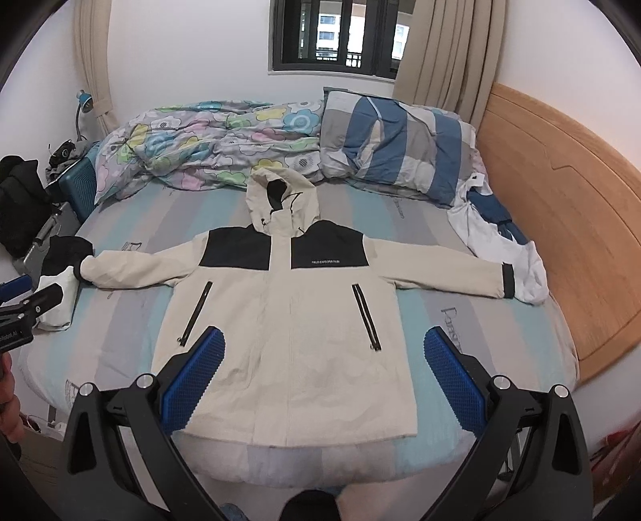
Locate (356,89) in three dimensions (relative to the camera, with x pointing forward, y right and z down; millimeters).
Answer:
(970, 148, -830)

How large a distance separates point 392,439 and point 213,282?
56.5 centimetres

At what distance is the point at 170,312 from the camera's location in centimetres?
52.6

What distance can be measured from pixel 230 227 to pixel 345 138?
0.55 meters

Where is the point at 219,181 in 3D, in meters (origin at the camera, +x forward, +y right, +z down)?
(0.920, -0.439, -0.333)

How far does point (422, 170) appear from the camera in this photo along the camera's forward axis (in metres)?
0.87

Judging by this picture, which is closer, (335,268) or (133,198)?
(335,268)

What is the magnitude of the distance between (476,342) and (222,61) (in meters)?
1.48

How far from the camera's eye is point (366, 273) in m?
0.66

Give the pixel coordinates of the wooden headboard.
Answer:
(561, 216)

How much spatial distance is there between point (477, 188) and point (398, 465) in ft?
3.27

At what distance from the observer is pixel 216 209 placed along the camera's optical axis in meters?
0.86

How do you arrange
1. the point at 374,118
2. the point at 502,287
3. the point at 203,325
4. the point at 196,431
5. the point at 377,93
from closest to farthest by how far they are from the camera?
the point at 196,431 < the point at 203,325 < the point at 502,287 < the point at 374,118 < the point at 377,93

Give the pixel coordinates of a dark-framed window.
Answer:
(332, 36)

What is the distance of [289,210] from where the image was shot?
0.76 metres

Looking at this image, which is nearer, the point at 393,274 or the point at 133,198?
the point at 393,274

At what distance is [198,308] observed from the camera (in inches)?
21.57

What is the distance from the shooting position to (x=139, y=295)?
0.56 metres

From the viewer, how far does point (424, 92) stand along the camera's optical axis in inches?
36.61
